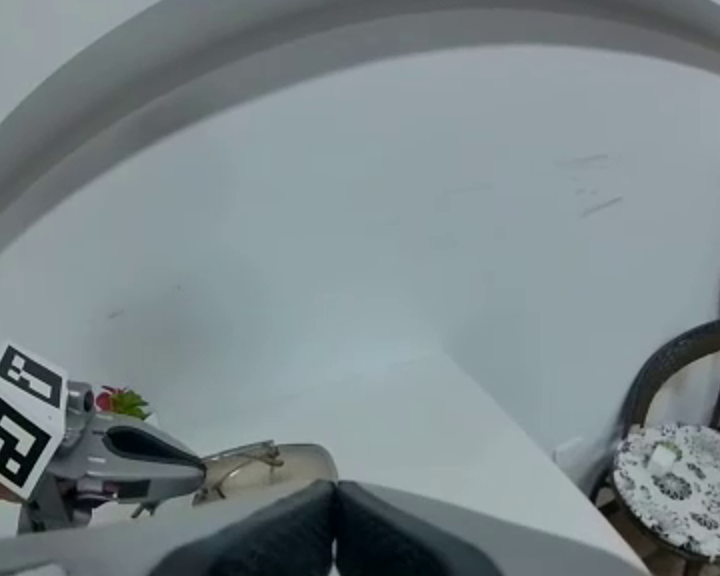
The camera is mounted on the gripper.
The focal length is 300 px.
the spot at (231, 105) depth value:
50.6 centimeters
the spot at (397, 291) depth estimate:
56.9 centimeters
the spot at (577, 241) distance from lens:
58.3 centimeters
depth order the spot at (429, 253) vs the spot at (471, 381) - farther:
the spot at (429, 253)
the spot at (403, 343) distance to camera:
58.2 centimeters
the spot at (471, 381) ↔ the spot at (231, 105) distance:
64.7 centimeters
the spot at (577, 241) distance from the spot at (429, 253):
33.8 centimeters
